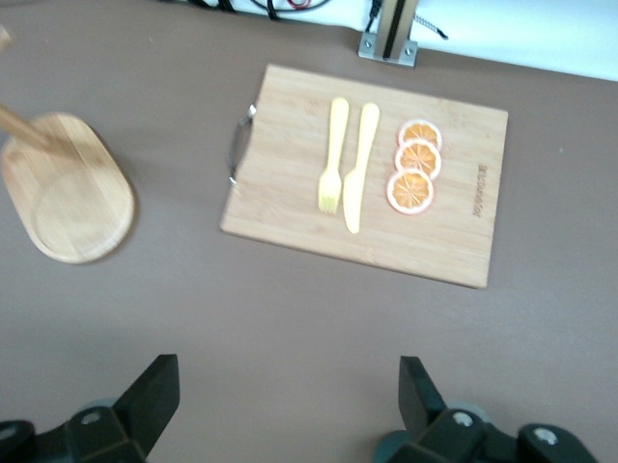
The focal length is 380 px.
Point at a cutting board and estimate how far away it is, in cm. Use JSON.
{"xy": [442, 243], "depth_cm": 45.5}
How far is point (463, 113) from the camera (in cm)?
49.2
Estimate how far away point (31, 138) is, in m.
0.475
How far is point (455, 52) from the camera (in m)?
0.531
